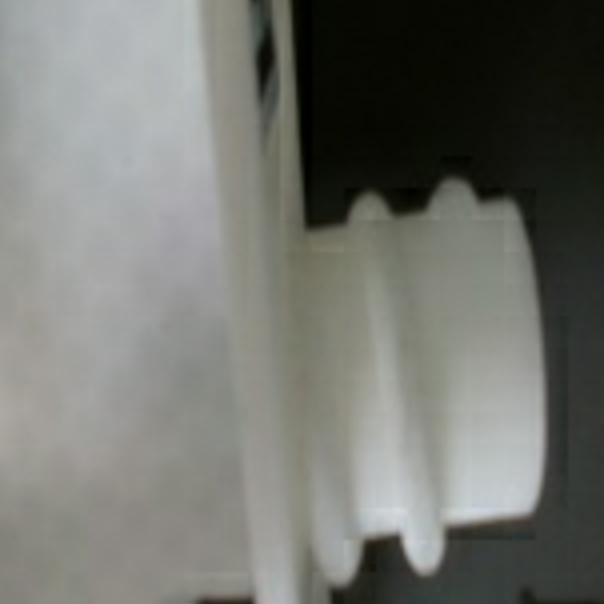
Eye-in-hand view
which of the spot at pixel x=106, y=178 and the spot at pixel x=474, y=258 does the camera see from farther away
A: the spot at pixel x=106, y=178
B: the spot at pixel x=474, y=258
A
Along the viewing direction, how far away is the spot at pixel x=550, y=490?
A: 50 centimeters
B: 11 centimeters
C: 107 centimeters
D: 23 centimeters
B
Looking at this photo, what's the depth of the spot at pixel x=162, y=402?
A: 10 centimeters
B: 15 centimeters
A
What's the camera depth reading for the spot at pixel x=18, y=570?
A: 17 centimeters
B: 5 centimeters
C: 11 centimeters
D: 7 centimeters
C
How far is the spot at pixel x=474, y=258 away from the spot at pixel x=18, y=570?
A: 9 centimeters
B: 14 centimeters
A
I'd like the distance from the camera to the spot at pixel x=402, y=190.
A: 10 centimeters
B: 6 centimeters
A
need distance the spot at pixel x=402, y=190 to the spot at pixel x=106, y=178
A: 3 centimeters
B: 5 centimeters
B
